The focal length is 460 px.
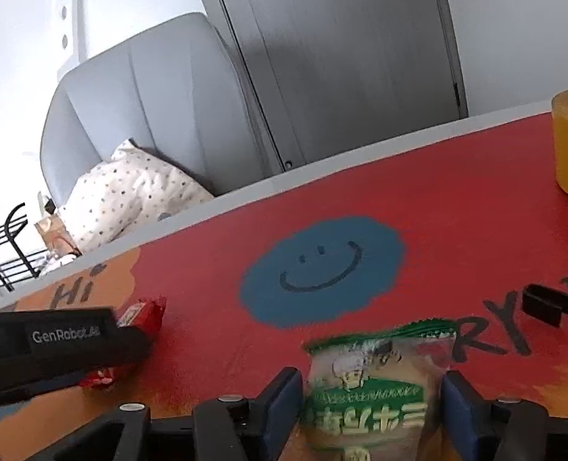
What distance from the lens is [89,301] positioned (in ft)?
1.090

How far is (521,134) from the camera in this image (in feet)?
1.002

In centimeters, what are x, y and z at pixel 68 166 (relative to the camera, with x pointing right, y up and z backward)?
(-45.6, 13.8, -87.9)

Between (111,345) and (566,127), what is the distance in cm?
24.6

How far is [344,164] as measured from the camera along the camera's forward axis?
0.360 metres

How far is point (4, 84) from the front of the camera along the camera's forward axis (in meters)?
1.669

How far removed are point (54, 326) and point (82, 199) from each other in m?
0.745

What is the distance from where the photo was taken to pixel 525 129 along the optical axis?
1.016 feet

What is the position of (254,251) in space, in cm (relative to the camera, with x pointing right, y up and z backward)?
(-1.9, -1.3, -29.8)

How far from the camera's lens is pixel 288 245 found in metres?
0.288

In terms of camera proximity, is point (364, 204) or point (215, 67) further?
point (215, 67)

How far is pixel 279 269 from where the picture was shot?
271mm

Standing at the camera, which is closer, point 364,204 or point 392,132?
point 364,204

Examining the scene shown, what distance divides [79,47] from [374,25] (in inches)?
45.32

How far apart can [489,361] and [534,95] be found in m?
1.187

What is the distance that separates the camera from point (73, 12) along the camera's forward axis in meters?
1.513

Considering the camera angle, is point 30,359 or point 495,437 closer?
point 495,437

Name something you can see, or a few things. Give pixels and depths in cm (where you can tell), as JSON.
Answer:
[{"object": "red bar", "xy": [145, 313], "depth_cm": 25.2}, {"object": "green-and-clear snack packet", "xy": [371, 406]}]
